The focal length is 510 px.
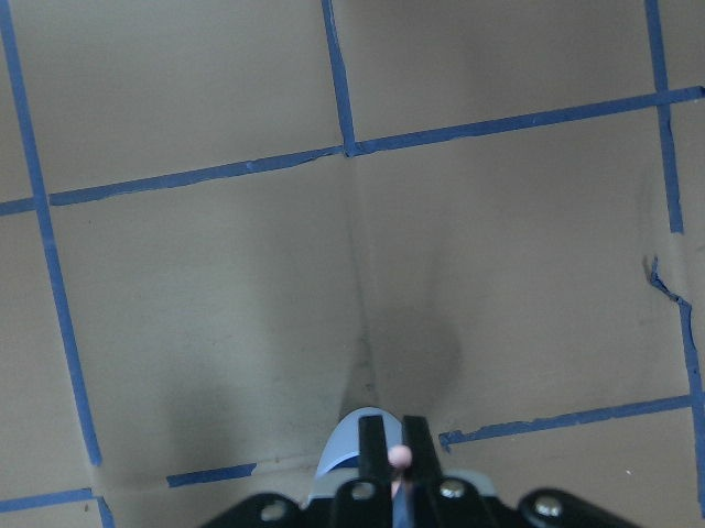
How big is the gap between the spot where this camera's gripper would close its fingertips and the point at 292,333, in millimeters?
252

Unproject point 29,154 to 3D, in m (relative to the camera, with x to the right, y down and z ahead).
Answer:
(-0.258, -0.083, 0.396)

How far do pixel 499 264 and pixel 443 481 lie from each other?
0.299 metres

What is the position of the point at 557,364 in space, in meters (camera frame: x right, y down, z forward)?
(0.157, 0.083, 0.403)

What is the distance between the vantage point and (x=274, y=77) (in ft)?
1.278

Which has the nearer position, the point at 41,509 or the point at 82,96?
the point at 82,96

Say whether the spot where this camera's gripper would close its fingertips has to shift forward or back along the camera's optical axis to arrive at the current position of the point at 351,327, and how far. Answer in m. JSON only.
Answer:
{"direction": "forward", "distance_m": 0.243}

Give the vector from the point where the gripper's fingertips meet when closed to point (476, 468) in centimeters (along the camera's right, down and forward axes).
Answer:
(8.4, 10.7, 25.0)

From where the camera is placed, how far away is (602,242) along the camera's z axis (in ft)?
1.297

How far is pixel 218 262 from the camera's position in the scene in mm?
401

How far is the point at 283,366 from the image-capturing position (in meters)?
0.406

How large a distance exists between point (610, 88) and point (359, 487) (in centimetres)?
38.1

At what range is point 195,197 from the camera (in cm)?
39.7

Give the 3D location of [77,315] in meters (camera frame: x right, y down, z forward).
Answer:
(-0.224, 0.044, 0.405)

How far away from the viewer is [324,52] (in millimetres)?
388

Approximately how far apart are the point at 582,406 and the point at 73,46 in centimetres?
48.7

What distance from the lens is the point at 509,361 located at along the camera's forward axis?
0.403 m

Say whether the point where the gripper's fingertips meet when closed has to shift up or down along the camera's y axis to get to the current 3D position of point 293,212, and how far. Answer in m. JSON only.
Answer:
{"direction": "up", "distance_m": 0.097}

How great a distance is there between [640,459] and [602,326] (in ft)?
0.374

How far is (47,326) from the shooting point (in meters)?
0.406

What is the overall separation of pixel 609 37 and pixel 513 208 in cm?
14.7

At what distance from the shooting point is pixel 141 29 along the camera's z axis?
38.8cm

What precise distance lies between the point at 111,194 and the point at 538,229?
333 mm
